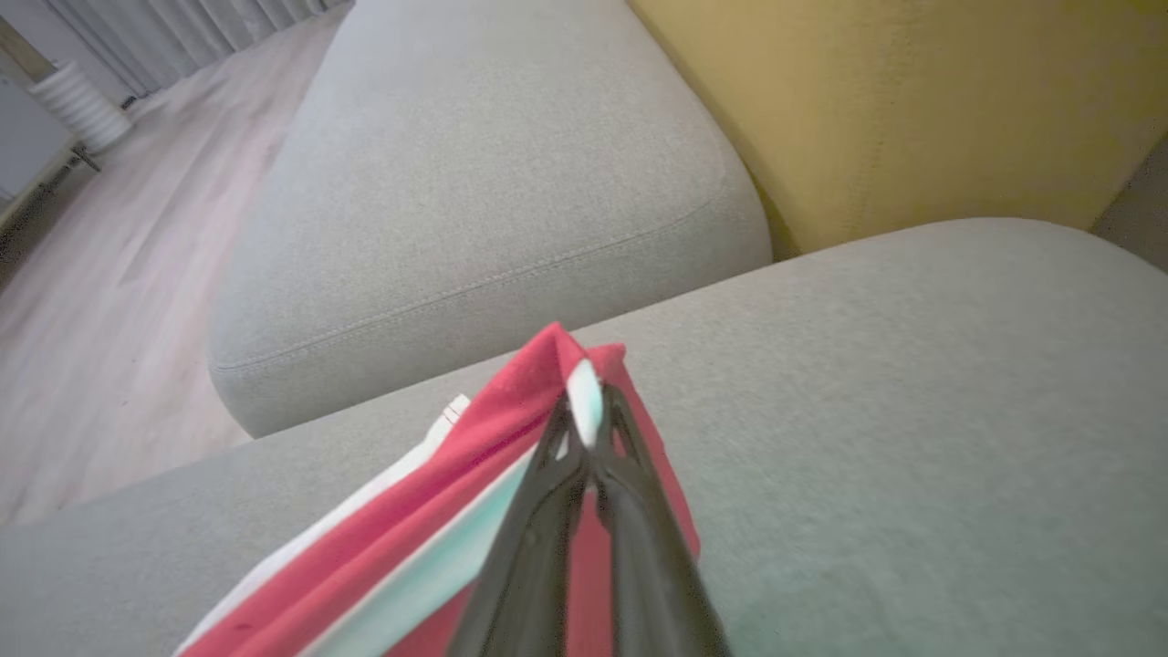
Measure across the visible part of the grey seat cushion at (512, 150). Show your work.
Physical size ~ 49.7 cm
Edge pixels: (238, 243), (690, 90)
Size in the image = sqrt((690 - 238)**2 + (243 - 90)**2) = 477 px
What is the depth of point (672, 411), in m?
0.223
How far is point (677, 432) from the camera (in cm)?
21.5
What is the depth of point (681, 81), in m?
0.461
